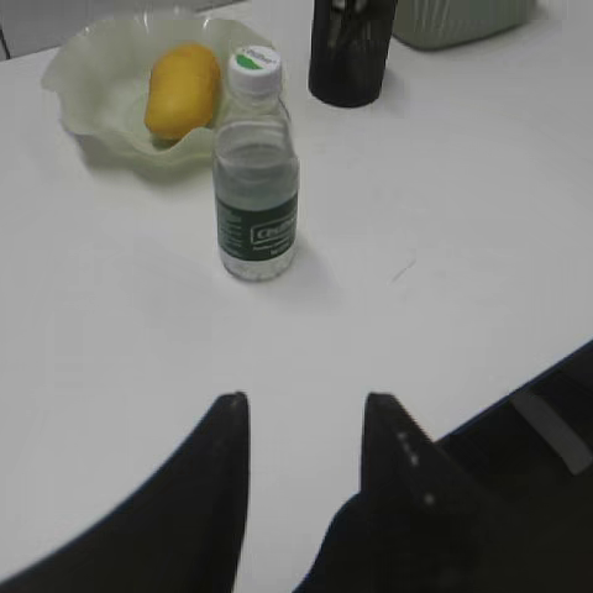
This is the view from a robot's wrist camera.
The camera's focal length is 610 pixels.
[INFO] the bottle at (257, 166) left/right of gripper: Left.
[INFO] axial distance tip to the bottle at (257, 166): 28.4 cm.
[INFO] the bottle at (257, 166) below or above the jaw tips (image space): Above.
